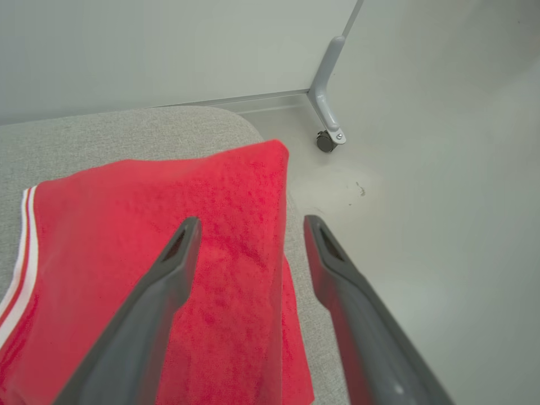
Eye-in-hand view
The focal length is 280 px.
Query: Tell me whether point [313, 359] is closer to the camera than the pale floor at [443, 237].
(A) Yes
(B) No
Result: A
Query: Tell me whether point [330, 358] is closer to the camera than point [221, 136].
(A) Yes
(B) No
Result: A
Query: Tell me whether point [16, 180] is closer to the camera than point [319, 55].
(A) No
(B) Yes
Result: B
